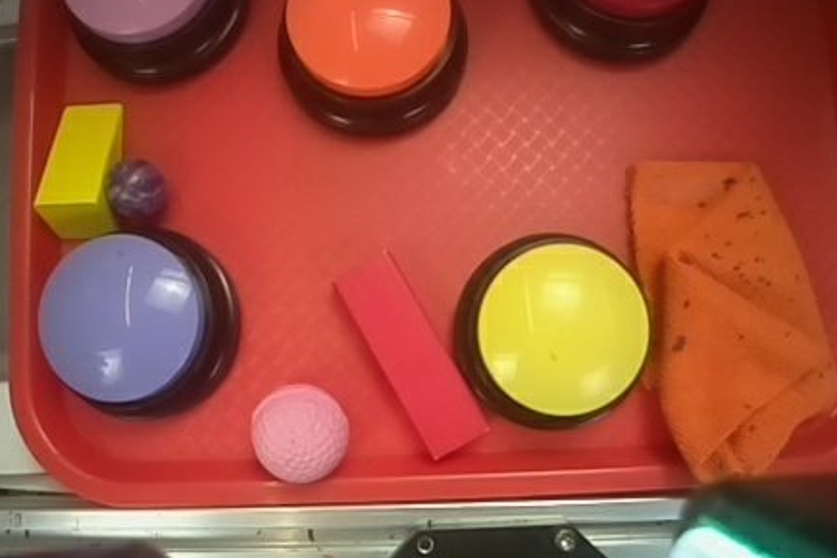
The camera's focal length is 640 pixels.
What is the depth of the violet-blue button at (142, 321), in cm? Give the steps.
Actual size ≈ 7.3 cm
Opposite edges: (39, 321), (206, 321)
Apparent size = 206 - 39 = 167 px
Depth = focal length * actual size / apparent size = 640 * 7.3 / 167 = 28.0 cm
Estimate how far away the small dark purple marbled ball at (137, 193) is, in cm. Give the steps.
Actual size ≈ 2.4 cm
Opposite edges: (108, 193), (166, 193)
Apparent size = 166 - 108 = 58 px
Depth = focal length * actual size / apparent size = 640 * 2.4 / 58 = 26.5 cm
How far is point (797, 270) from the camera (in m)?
0.290
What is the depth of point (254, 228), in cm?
29.7
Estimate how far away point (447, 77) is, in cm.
28.6
